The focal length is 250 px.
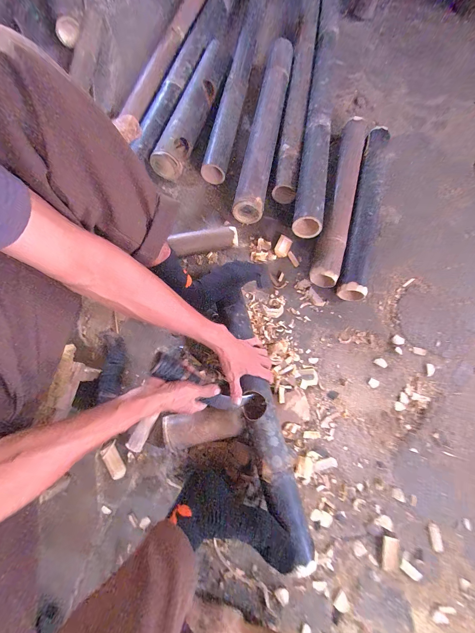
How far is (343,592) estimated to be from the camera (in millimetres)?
479

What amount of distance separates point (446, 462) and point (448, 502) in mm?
75

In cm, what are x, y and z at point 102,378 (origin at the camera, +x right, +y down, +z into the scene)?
(-29.9, 13.6, 55.2)

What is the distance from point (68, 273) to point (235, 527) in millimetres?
507

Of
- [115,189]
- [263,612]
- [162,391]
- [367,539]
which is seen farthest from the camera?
[367,539]

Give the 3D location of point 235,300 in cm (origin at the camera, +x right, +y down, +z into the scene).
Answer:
(-0.5, -3.6, 56.3)

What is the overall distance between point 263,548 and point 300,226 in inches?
26.80

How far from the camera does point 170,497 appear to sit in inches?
20.00

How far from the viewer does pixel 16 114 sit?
220 millimetres

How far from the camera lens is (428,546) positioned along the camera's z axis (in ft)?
1.643

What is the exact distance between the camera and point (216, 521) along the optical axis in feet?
1.540

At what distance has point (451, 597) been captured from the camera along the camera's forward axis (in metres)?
0.480

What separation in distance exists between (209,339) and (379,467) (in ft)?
1.545

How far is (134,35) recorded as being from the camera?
106.8cm

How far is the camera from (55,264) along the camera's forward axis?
275 mm

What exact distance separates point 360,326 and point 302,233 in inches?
11.02

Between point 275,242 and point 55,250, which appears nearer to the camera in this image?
point 55,250

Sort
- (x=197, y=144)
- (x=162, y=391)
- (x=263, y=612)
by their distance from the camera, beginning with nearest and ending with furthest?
(x=162, y=391) → (x=263, y=612) → (x=197, y=144)

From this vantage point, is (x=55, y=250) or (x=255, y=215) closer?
(x=55, y=250)

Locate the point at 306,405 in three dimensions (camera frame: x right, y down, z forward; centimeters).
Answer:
(15.0, 19.4, 54.6)

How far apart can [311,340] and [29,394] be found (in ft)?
1.779

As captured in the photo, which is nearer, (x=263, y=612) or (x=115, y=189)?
(x=115, y=189)

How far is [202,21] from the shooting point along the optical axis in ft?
3.622
